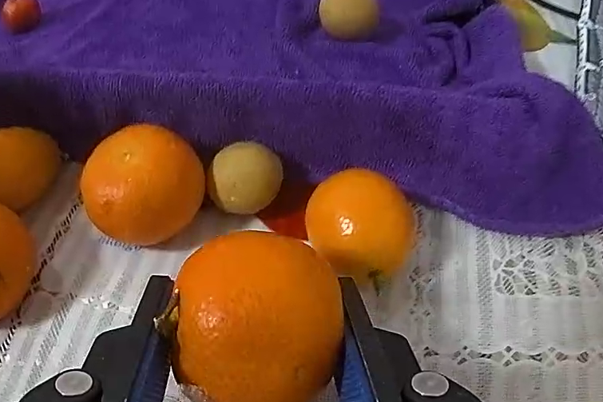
**Question:** What's the yellowish fruit located at <243, 178>'s width?
**Answer:** Approximately 2.3 centimeters.

**Question:** How far from the camera would you say the small red fruit located at <22, 12> is?
**Answer:** The camera is 25.7 centimeters from the small red fruit located at <22, 12>.

**Question:** Which is closer: the purple towel, the yellowish fruit located at <243, 178>?
**Answer:** The yellowish fruit, I think.

